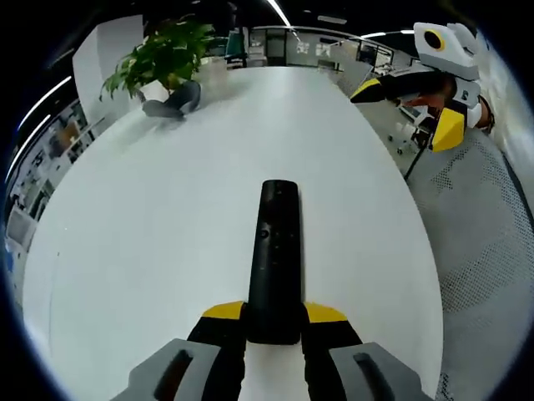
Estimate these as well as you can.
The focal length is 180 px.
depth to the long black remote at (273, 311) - 10.2 cm.
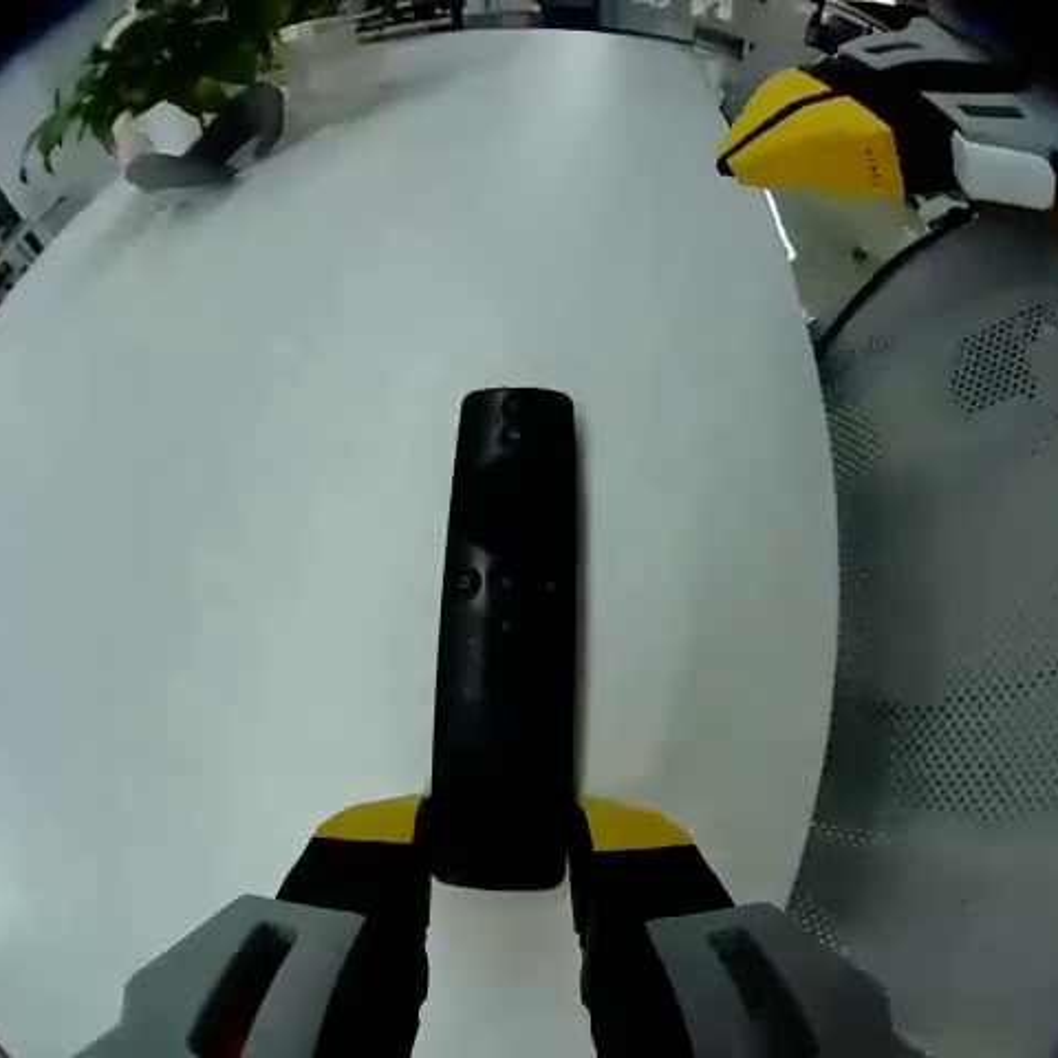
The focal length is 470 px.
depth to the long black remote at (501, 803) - 10.5 cm.
